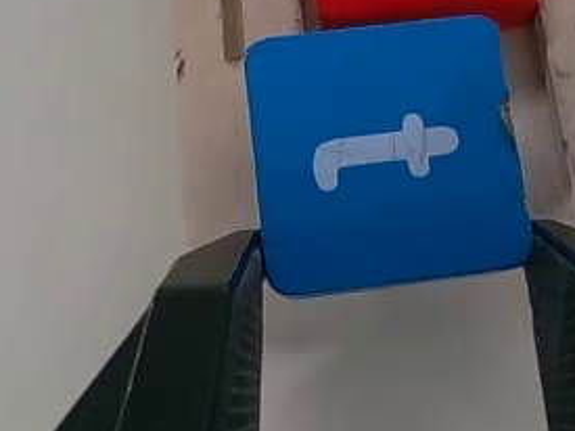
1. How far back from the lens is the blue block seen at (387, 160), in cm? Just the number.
9.3
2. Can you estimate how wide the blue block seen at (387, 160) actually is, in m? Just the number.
0.030
